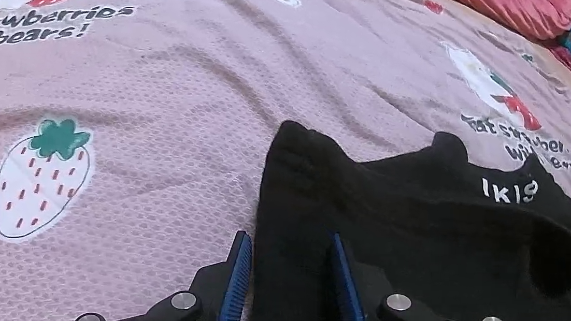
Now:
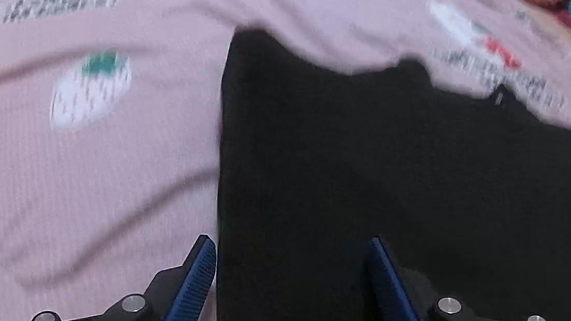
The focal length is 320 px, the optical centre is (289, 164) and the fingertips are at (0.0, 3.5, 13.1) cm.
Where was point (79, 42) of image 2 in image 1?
[33, 88]
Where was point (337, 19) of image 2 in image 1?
[357, 74]
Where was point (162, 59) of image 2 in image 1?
[138, 132]
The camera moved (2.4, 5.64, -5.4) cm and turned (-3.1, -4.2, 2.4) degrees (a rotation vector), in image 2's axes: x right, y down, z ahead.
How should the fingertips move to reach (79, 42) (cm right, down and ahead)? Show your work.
In image 1: (33, 88)
Lens distortion: too large to triangulate
Depth ≈ 21.6 cm
Right of the camera ≈ -18.1 cm
Down from the camera ≈ -10.5 cm
Offset = (right, down, depth) - fingertips = (-18.1, -10.5, 21.6) - (0.0, 3.5, 13.1) = (-18.1, -14.0, 8.5) cm
Between the fingers? no
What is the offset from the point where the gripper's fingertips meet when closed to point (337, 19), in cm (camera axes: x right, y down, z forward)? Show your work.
In image 1: (357, 74)
Lens distortion: noticeable, but triangulation still works here
With the camera's turn undone = (357, 74) rotated by (3.1, 4.2, -2.4) degrees = (379, 50)
Parallax in x = 379 - 337 = 42 px
Pixels from centre = 379 - 289 = 90 px
Depth = (focal length · move right - pixels from centre · move ahead) / parallax = (320 · 2.4 - 90 · (-5.4)) / 42 = (768 - (-486)) / 42 = 1254 / 42 = 29.9 cm
Right of the camera ≈ 4.8 cm
Down from the camera ≈ -14.7 cm
Offset = (right, down, depth) - fingertips = (4.8, -14.7, 29.9) - (0.0, 3.5, 13.1) = (4.8, -18.2, 16.8) cm
Between the fingers? no
